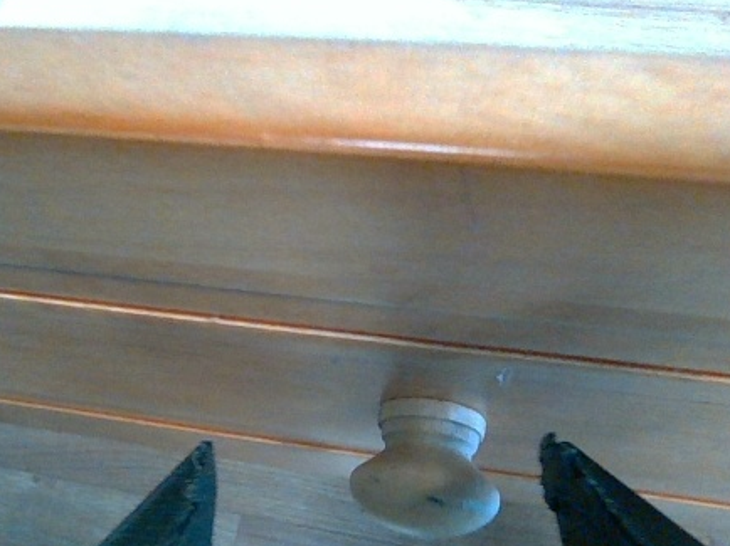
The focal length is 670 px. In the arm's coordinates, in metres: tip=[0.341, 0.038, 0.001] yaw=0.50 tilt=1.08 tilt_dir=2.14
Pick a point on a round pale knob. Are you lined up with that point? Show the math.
Round pale knob: pixel (429, 472)
Going straight down, the gripper lands at: (374, 475)
Gap right in the image ≈ 0.008 m
Gap up in the image ≈ 0.000 m
Image right, in the arm's axes = (cos(yaw), sin(yaw)) = (cos(0.50), sin(0.50)) = (0.878, 0.479)
Image up, in the arm's axes = (-sin(yaw), cos(yaw)) = (-0.479, 0.878)
Move = gap right * image right + gap up * image up = 0.008 * (0.878, 0.479) + 0.000 * (-0.479, 0.878) = (0.007, 0.004) m
Target = tip + move = (0.341, 0.038) + (0.007, 0.004) = (0.348, 0.042) m
Length of the move = sqrt(0.007^2 + 0.004^2) = 0.008 m
Lined up (within 0.02 m)? 0.008 < 0.02, so yes
